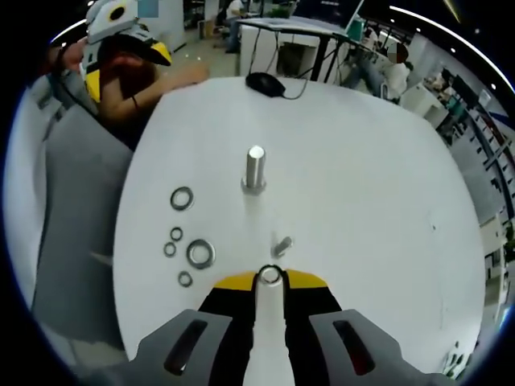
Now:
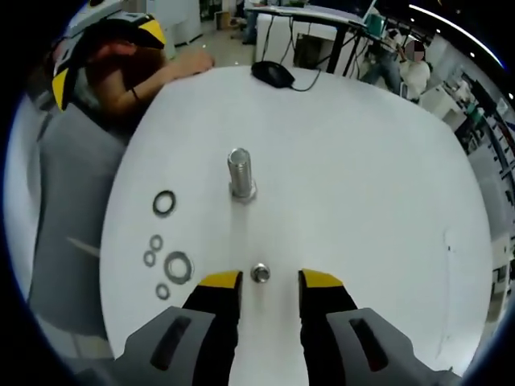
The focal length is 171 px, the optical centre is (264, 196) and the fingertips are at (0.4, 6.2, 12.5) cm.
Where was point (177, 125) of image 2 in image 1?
[184, 130]
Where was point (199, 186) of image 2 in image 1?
[213, 182]
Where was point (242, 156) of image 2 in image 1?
[260, 151]
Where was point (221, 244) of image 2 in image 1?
[238, 231]
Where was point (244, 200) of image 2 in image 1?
[256, 191]
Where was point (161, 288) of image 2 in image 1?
[183, 276]
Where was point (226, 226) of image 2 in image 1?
[241, 215]
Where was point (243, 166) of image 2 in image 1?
[259, 159]
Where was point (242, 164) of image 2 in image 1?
[259, 158]
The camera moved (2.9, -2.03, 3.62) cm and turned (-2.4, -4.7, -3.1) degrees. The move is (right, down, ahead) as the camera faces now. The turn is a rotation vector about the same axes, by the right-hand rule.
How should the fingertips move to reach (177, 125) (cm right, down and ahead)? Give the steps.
Match in image 1: (184, 130)
Lens distortion: too large to triangulate
Depth ≈ 24.3 cm
Right of the camera ≈ -14.6 cm
Down from the camera ≈ -11.8 cm
From the fingertips = (right, down, depth) − fingertips = (-14.6, -11.8, 24.3) − (0.4, 6.2, 12.5) = (-15.0, -18.0, 11.8) cm
Is that point where the fingertips would close? no
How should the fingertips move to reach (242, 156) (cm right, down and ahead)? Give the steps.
Match in image 1: (260, 151)
Lens distortion: small
With the camera's turn undone = (260, 151) rotated by (2.4, 4.7, 3.1) degrees = (277, 143)
Shift in x = 277 − 242 = 35 px
Pixels from centre = 277 − 264 = 13 px
Depth = (focal length × move right − pixels from centre × move ahead) / shift = (171 × 2.9 − 13 × 3.62) / 35 = (495.9 − 47.06) / 35 = 448.84 / 35 = 12.8 cm
Right of the camera = (x − centre x) × depth / focal length = (242 − 264) × 12.8 / 171 = -1.6 cm
Down from the camera = (y − centre y) × depth / focal length = (156 − 196) × 12.8 / 171 = -3.0 cm
From the fingertips = (right, down, depth) − fingertips = (-1.6, -3.0, 12.8) − (0.4, 6.2, 12.5) = (-2.0, -9.2, 0.3) cm
Is that point where the fingertips would close? no
